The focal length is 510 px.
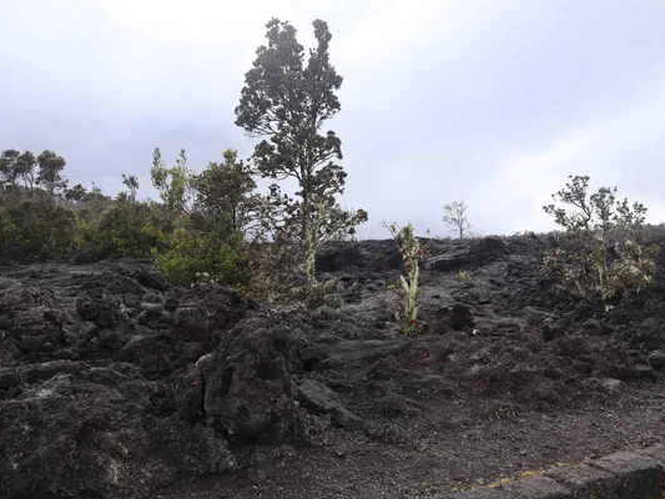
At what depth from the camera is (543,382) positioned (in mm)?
6530

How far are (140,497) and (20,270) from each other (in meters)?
11.3

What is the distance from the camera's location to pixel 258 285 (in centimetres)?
1003

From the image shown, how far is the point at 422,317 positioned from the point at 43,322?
6.64 m

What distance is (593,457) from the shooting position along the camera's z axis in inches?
189

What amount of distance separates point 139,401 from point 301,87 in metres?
18.0

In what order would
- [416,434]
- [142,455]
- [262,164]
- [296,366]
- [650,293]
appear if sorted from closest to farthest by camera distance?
[142,455] < [416,434] < [296,366] < [650,293] < [262,164]

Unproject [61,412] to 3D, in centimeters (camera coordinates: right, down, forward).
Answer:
(-237, 142, 439)

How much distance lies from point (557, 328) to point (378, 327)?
3.21 meters

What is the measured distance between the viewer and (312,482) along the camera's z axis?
13.7 ft

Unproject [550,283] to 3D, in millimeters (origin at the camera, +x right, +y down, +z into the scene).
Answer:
(5959, 937, 13896)

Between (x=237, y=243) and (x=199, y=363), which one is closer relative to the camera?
(x=199, y=363)

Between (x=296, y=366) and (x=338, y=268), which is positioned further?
(x=338, y=268)

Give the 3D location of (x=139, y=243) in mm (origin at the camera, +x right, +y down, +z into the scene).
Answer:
(-6994, -203, 18186)

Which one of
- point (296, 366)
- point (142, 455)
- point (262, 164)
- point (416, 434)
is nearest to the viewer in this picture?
point (142, 455)

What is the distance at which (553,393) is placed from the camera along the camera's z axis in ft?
20.5

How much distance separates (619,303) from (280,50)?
17.0 m

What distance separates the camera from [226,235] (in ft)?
37.9

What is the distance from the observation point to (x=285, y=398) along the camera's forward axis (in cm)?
472

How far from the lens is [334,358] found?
7181 millimetres

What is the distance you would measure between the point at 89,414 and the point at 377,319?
7368mm

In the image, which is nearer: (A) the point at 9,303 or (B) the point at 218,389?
(B) the point at 218,389

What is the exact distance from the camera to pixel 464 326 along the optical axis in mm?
9598
